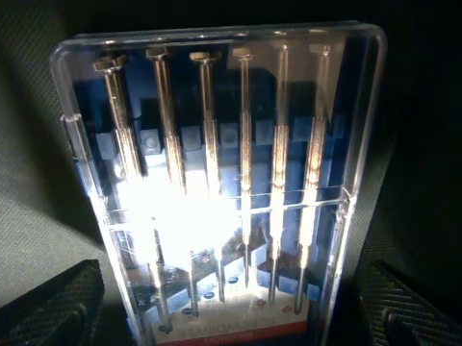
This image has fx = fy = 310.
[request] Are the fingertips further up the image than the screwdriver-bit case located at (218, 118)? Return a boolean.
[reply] False.
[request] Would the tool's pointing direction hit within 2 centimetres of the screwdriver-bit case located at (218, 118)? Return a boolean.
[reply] False
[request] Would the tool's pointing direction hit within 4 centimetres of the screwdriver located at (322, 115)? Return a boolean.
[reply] False
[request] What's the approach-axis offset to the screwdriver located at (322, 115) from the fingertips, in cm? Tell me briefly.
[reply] 0.8 centimetres from the fingertips.
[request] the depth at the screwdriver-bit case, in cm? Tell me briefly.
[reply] 7.6 centimetres or so.
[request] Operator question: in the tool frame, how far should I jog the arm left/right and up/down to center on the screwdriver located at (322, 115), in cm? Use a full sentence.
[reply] It's 2.4 centimetres right and 5.1 centimetres up in the gripper's frame.
